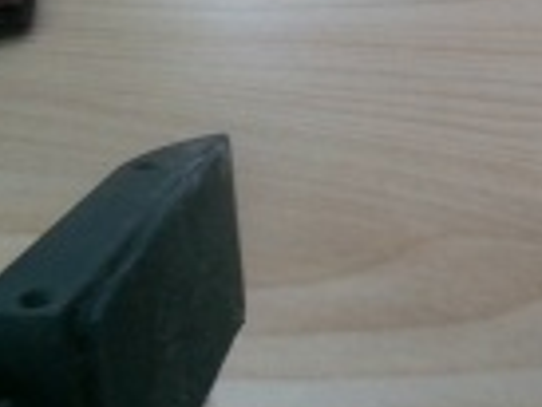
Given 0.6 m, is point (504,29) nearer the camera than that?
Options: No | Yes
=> Yes
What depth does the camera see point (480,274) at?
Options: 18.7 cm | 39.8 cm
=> 18.7 cm
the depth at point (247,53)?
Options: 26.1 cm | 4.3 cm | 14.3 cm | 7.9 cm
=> 26.1 cm
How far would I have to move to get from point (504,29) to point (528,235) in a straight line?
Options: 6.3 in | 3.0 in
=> 3.0 in
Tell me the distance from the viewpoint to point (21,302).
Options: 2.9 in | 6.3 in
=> 2.9 in
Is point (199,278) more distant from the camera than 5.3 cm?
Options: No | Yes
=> Yes
